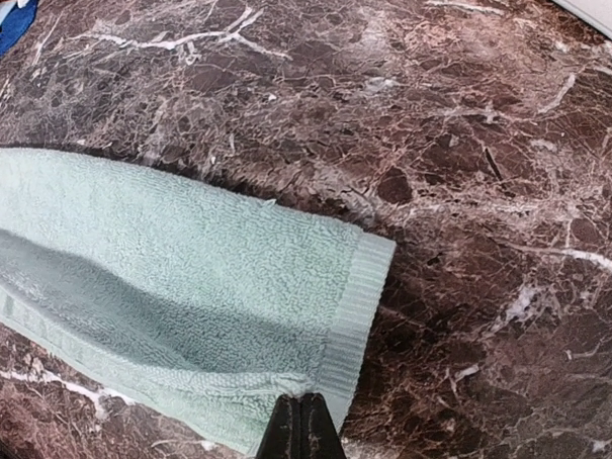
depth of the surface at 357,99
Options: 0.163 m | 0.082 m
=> 0.163 m
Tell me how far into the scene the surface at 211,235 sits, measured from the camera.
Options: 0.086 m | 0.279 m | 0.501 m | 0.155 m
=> 0.155 m
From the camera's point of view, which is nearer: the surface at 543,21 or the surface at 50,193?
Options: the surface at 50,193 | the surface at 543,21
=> the surface at 543,21
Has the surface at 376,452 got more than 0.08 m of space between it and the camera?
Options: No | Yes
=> Yes
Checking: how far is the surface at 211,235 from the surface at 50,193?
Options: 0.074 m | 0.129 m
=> 0.129 m
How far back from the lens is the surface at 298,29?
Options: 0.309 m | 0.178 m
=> 0.178 m
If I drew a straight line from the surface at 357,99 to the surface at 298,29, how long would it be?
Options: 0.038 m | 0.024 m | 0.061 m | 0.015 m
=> 0.061 m
